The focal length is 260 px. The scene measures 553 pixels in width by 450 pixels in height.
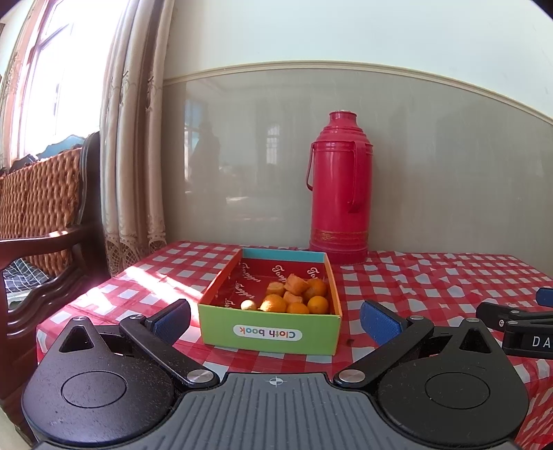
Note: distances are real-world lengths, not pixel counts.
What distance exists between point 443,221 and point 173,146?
0.871 metres

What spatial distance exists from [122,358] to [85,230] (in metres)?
0.816

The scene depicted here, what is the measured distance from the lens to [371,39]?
0.571 metres

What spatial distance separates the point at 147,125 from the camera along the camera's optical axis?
25.83 inches

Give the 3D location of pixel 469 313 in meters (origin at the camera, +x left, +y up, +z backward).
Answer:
(-0.328, -0.125, -0.334)

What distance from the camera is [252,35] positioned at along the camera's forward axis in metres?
0.629

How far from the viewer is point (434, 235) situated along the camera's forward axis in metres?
0.671

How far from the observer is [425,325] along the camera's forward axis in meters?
0.084

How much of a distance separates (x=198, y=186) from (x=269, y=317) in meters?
0.602

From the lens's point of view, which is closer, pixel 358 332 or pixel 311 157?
pixel 358 332

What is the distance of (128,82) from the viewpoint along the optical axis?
56.4cm

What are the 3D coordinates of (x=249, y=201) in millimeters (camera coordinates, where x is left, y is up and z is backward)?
(79, 107, -747)

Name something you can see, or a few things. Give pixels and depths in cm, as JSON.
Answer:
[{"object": "tall red thermos", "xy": [340, 194], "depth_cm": 54.7}, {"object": "red checked tablecloth", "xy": [432, 287], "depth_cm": 44.0}]

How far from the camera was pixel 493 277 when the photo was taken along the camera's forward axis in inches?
18.04

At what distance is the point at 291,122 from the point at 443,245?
0.583m

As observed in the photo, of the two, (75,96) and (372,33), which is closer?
(372,33)

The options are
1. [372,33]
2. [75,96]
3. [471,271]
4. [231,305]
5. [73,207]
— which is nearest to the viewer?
[231,305]

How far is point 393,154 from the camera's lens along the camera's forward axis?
2.120 feet
